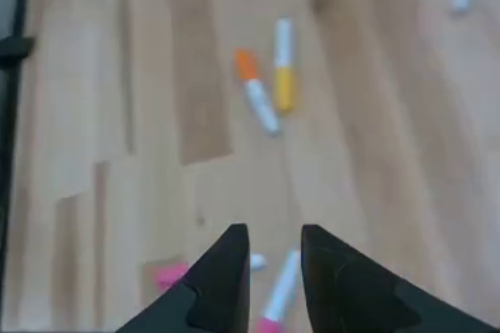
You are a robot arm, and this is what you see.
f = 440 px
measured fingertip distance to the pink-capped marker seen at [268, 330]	202 mm
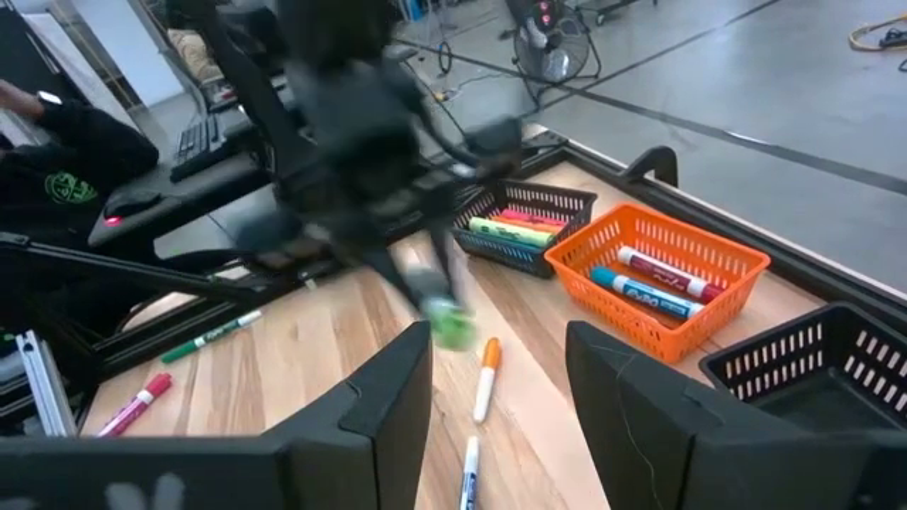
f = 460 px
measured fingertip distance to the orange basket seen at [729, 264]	355 mm
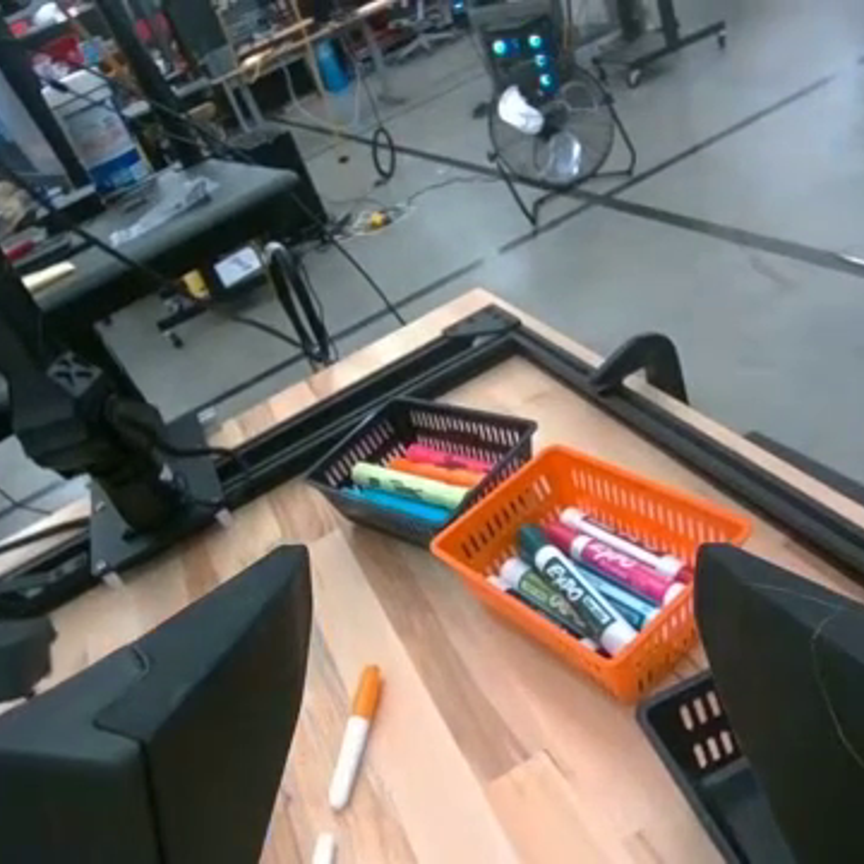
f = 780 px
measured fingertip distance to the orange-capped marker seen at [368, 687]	381 mm
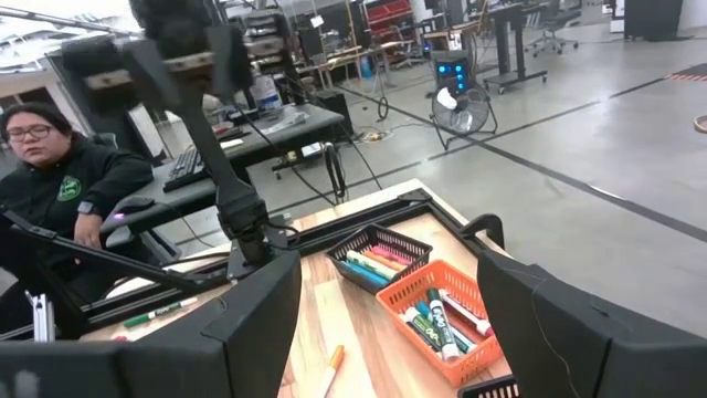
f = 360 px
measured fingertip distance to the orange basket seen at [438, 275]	430 mm
